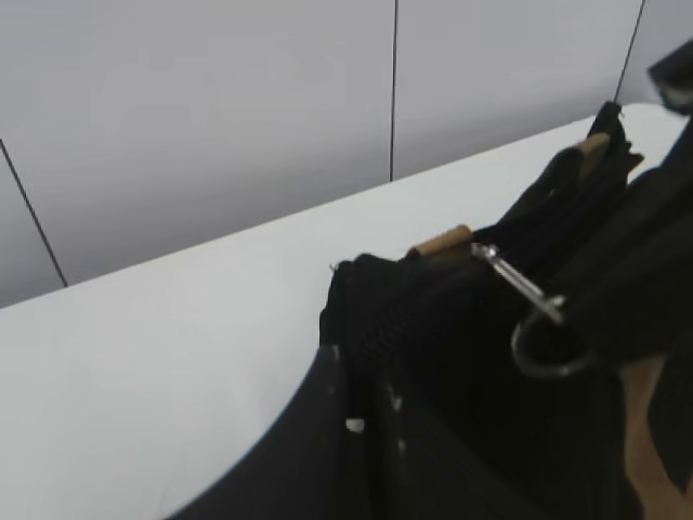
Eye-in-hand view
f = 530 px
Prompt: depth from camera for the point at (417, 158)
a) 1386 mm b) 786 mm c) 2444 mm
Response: b

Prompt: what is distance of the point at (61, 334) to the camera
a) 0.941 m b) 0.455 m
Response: b

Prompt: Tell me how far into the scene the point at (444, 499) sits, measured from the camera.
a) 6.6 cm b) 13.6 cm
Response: a

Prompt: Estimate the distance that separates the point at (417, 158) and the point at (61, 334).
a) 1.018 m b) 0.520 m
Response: b

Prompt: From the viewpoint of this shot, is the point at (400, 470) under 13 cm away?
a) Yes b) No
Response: a

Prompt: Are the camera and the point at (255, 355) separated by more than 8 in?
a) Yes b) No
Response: a

